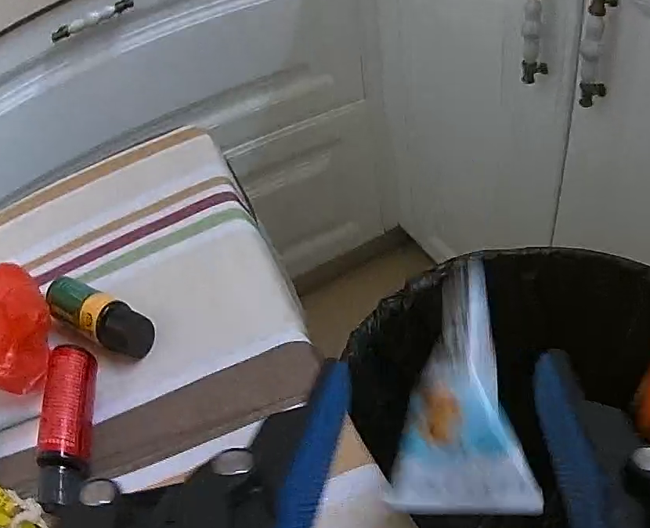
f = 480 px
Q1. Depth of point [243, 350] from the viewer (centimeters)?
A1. Maybe 19.7cm.

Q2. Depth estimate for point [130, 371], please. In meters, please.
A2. 0.201m.

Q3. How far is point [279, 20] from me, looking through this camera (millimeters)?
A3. The camera is 646mm from point [279, 20].

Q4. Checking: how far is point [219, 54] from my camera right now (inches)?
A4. About 25.3in from the camera.

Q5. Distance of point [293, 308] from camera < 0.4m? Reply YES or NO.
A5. YES

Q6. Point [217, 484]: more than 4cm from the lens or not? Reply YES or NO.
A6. YES

